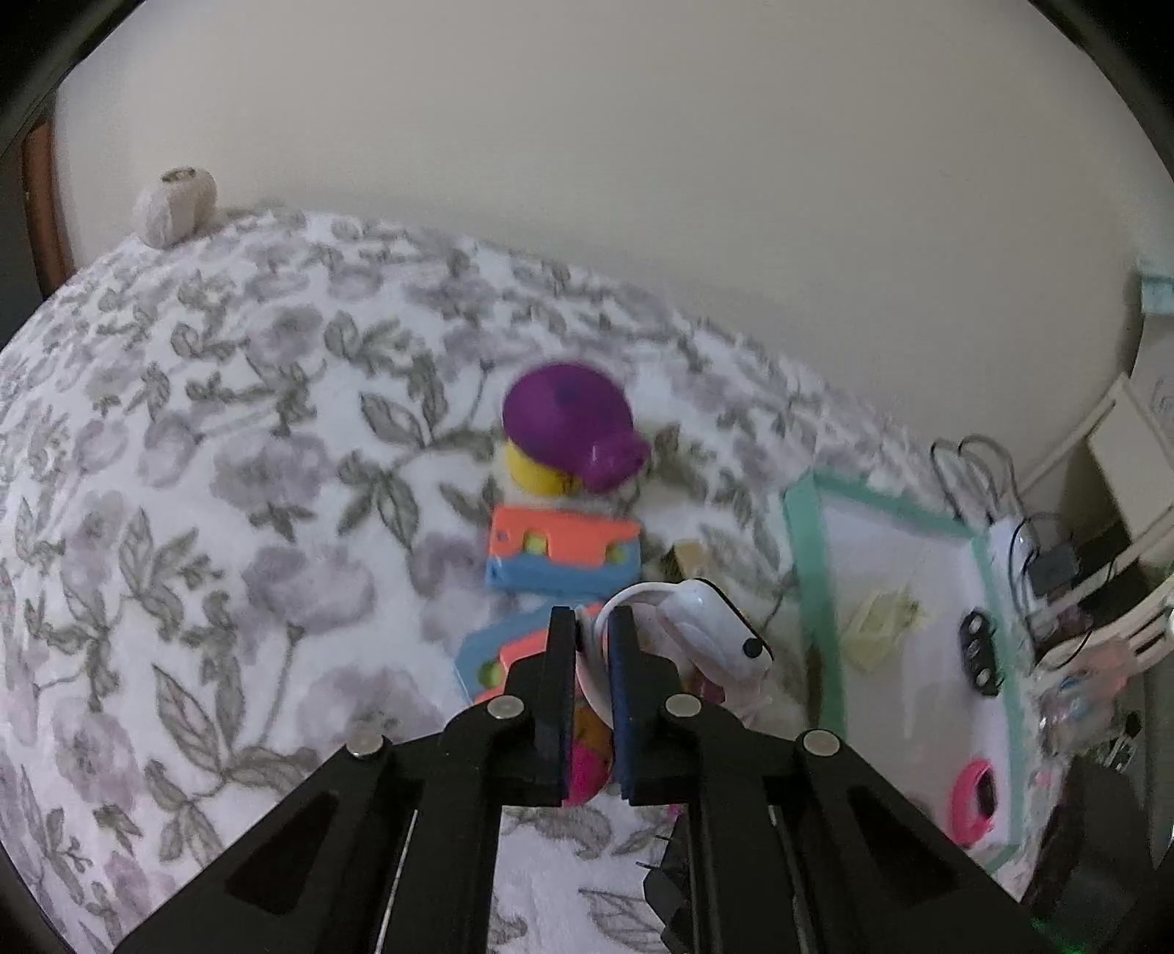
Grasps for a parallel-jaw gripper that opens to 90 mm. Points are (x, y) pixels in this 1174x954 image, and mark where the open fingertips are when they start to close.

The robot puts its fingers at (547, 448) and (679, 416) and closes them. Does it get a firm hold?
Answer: No

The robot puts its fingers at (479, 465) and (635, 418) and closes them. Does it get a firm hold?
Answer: Yes

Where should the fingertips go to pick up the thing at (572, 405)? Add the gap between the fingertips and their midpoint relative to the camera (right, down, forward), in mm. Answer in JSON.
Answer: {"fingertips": [[481, 415], [656, 476]], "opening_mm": 90, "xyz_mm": [-8, -29, 215]}

